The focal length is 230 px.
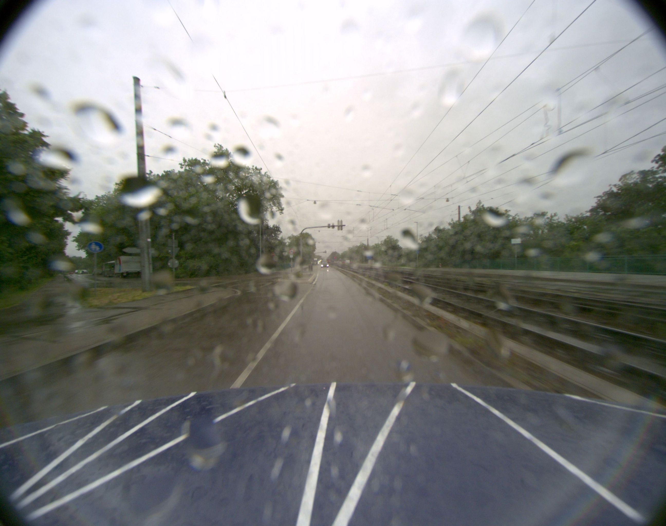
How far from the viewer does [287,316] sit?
7481 mm

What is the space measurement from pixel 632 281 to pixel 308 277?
21376 mm

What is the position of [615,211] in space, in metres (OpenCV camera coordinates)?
(39.93, -7.66, 33.21)

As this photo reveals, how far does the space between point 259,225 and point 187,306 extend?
31.0m

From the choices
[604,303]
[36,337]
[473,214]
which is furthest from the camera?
[473,214]

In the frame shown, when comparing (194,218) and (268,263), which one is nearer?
(194,218)

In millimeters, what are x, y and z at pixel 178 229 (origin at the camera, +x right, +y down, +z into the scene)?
(-23249, -5333, 34962)

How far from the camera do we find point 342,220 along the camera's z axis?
26.7 m

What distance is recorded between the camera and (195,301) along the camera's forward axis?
9909mm

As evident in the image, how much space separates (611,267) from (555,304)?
27.5m

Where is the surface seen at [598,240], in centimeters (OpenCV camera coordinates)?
(2875, -273, 2541)

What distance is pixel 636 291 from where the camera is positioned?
29.9 feet

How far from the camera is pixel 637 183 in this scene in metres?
29.2

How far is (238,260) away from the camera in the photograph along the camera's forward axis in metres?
32.6

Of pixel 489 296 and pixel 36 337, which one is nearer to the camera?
pixel 36 337

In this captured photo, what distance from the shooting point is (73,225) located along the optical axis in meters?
14.5

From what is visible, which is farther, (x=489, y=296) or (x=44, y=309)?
(x=44, y=309)

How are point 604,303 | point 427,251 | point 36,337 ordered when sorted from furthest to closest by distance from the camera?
1. point 427,251
2. point 604,303
3. point 36,337

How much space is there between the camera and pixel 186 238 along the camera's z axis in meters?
33.4

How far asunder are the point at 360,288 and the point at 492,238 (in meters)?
26.7

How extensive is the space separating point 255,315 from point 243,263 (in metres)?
27.5

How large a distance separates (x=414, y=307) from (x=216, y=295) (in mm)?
10079

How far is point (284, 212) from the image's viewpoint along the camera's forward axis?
140 feet
